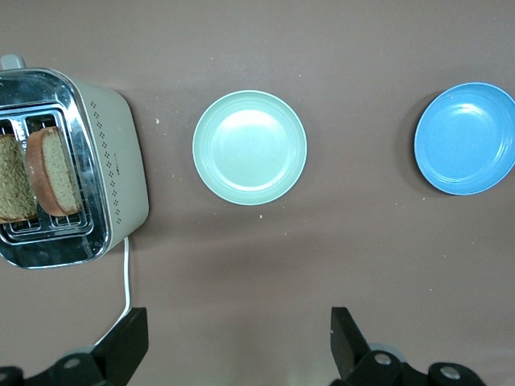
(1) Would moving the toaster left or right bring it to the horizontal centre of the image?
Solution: Right.
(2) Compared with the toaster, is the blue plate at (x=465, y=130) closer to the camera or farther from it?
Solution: Farther.
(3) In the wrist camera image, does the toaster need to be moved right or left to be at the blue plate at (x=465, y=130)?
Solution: Right.
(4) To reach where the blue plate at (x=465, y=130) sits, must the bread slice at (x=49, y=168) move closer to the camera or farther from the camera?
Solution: Farther.
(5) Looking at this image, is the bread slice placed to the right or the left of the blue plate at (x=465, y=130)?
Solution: Left.
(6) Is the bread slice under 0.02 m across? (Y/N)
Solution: N.
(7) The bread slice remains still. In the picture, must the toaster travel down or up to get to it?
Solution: Down.
